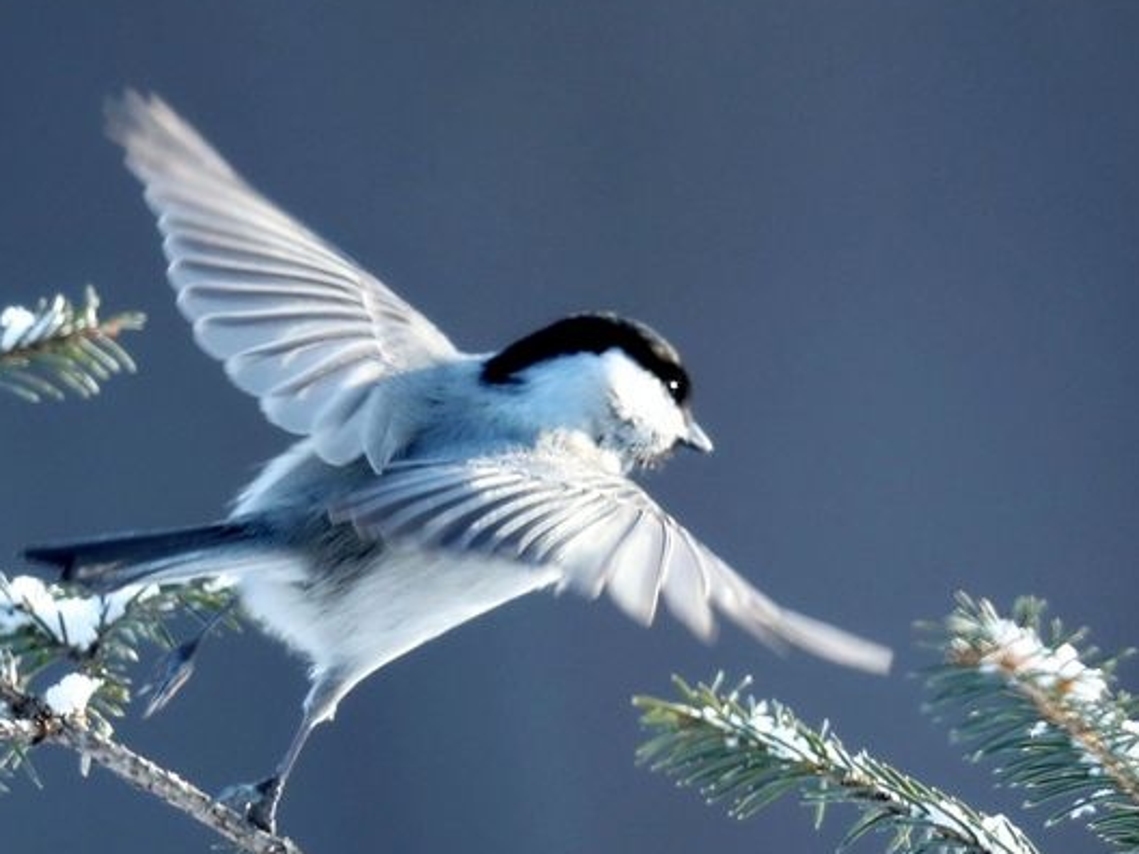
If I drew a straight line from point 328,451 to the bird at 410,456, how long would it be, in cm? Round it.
About 1 cm.
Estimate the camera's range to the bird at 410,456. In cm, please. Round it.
About 32 cm.
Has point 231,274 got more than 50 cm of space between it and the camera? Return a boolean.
False
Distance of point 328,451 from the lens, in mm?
About 318 mm.
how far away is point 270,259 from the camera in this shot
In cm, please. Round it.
About 35 cm.
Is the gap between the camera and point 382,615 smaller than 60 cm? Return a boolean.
True
